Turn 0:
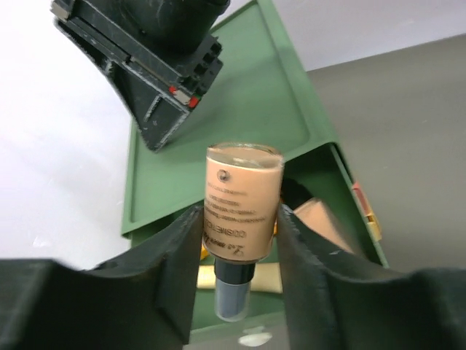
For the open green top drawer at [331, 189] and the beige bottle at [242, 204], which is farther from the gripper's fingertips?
The open green top drawer.
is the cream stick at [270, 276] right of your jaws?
Yes.
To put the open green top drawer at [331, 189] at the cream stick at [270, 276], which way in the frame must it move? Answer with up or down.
Down.
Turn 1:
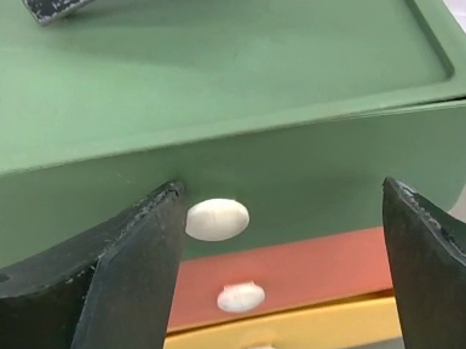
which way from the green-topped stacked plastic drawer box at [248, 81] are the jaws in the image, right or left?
Right.
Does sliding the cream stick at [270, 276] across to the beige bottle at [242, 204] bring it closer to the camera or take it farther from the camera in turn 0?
Closer.
